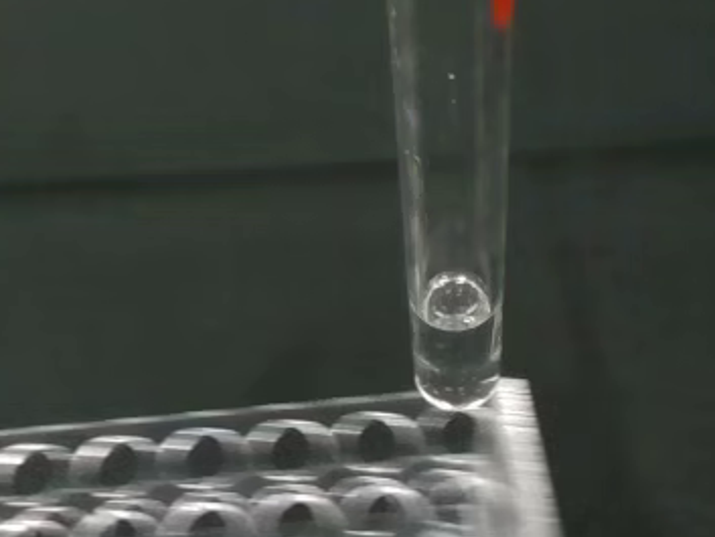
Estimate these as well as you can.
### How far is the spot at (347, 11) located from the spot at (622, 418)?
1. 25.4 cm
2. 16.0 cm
1

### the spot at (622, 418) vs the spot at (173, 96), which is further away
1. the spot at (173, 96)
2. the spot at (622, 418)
1

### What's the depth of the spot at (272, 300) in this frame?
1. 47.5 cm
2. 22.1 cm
1

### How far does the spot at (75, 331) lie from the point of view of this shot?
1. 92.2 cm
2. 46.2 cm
2

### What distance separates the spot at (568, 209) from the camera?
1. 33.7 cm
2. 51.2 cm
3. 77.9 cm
2

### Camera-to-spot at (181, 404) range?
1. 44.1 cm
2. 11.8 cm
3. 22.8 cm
1

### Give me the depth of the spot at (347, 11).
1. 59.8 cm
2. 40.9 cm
1

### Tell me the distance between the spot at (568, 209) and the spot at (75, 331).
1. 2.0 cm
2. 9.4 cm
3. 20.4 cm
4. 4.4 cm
3

